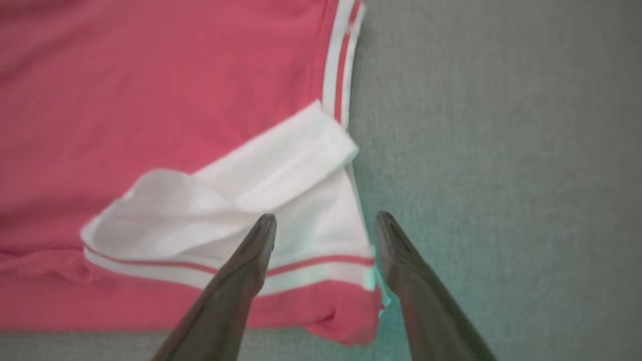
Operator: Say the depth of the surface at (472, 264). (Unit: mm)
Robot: The surface at (472, 264) sits about 128 mm away.
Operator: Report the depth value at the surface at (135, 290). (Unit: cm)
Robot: About 13.2 cm.
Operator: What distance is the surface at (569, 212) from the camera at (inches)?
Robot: Maybe 5.0 in.
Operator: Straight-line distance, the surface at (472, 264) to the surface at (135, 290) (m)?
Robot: Around 0.181 m.
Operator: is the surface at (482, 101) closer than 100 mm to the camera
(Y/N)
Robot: N.
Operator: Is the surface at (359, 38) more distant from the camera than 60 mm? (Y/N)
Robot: Y.
